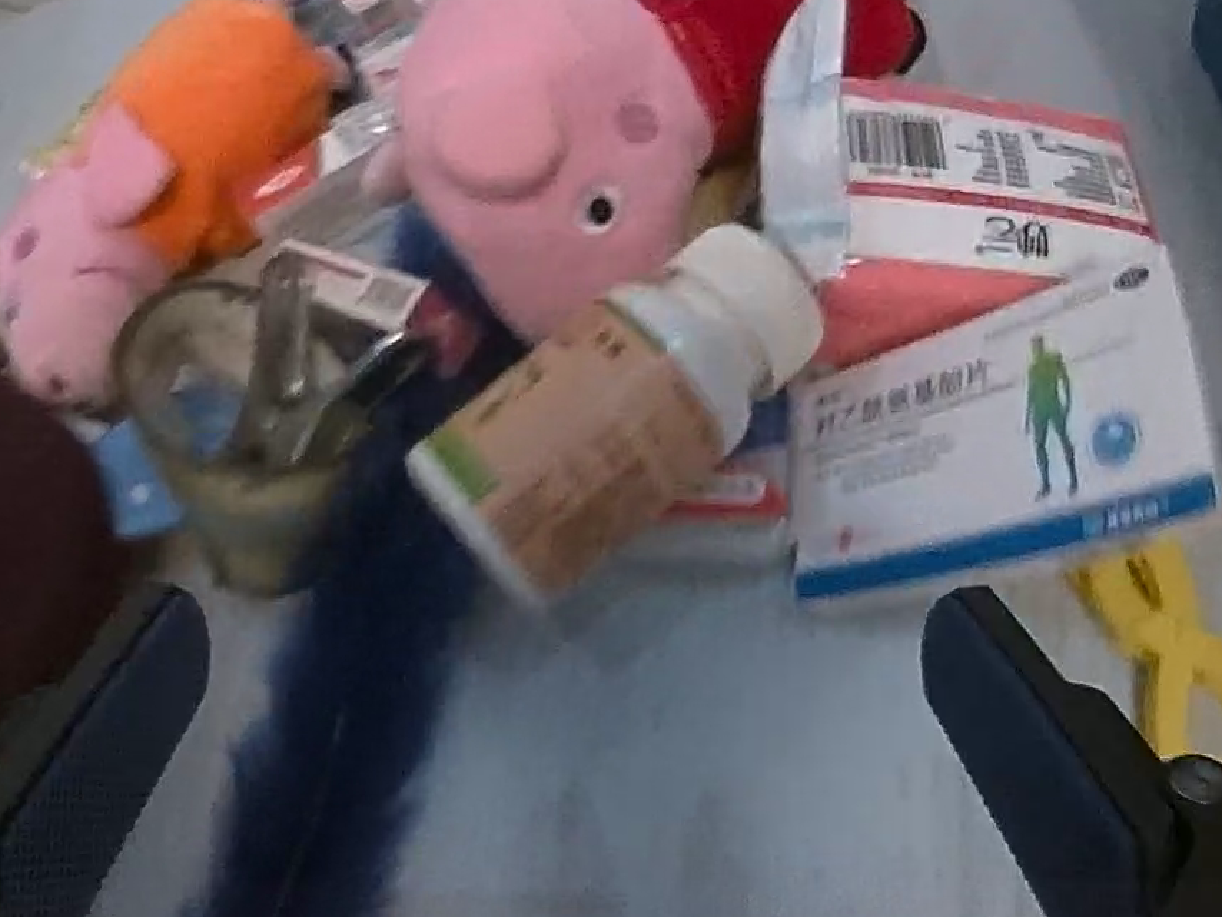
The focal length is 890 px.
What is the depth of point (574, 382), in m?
0.20
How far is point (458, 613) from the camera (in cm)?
26.0
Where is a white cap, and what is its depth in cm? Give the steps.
Location: (729, 258)
Endpoints: (709, 229), (803, 367)
Apparent span = √((803 - 709)² + (367 - 229)²) = 167 px
Real span ≈ 4.2 cm
Depth = focal length · real span / apparent span = 890 · 4.2 / 167 = 22.4 cm
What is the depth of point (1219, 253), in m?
0.27
